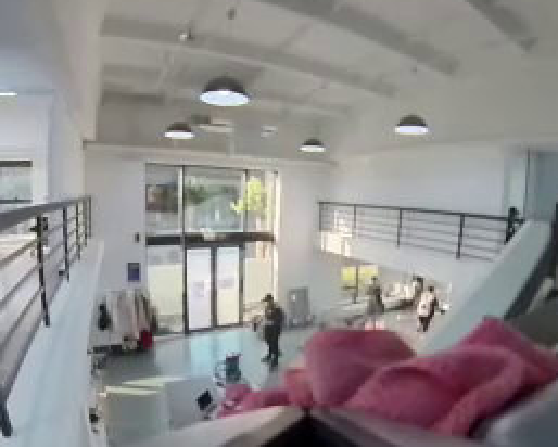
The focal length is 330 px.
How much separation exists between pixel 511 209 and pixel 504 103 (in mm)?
1876

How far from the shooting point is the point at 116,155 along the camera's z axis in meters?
6.649

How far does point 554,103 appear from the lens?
12.616 feet

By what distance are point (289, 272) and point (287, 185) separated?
225.1 centimetres

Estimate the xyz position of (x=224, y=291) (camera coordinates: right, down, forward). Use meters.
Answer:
(-1.396, 1.734, 8.165)

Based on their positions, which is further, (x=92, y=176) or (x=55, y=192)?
(x=92, y=176)

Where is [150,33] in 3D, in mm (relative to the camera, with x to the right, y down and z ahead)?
(-1827, -2708, 4205)

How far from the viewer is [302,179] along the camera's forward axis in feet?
27.311

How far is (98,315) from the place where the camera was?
21.308 ft

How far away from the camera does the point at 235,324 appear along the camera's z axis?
27.488 feet

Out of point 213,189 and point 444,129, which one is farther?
point 213,189

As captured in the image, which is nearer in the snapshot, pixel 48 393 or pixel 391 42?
pixel 48 393

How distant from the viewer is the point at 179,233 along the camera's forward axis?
7522 mm

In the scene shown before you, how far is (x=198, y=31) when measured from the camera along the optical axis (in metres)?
4.418

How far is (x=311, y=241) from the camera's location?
8.579 metres

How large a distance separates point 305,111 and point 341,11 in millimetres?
3540

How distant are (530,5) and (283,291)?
25.172ft
